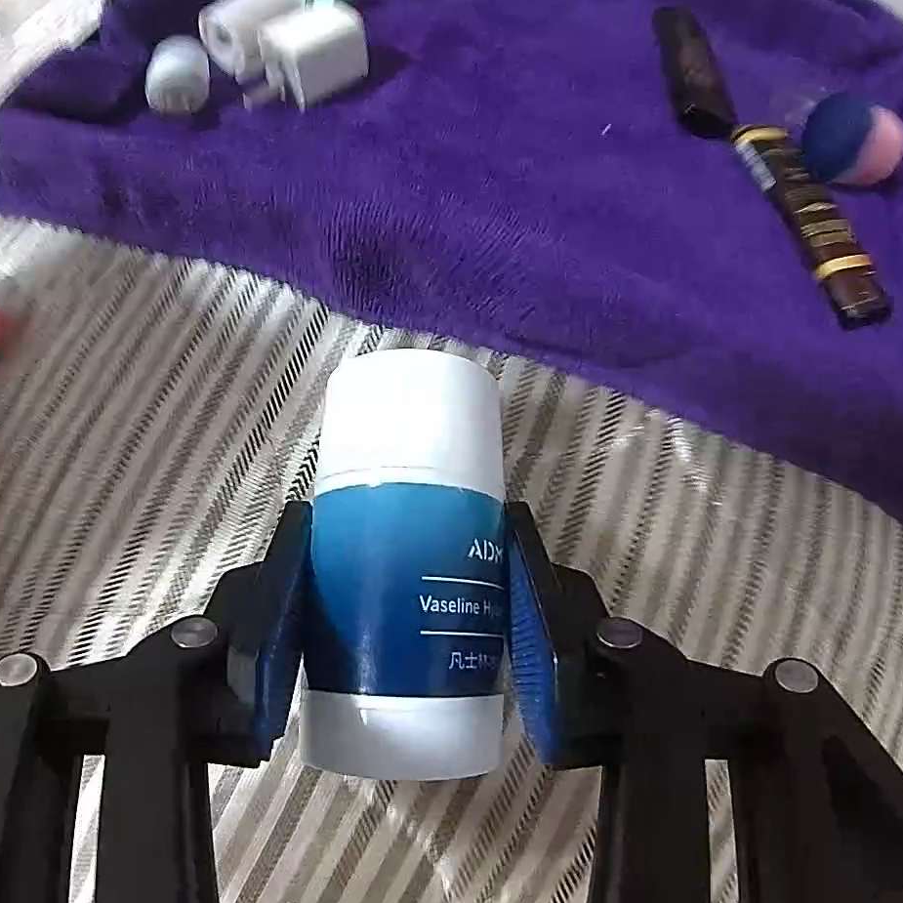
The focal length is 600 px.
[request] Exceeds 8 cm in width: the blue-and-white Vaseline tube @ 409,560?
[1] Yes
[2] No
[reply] [2] No
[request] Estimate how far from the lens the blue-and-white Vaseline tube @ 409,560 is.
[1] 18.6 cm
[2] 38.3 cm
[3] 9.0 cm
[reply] [3] 9.0 cm
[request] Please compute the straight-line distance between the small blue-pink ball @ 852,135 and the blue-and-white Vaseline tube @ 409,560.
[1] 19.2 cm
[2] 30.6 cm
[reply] [1] 19.2 cm
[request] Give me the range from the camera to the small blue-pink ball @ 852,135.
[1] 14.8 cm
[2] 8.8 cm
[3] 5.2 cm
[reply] [1] 14.8 cm
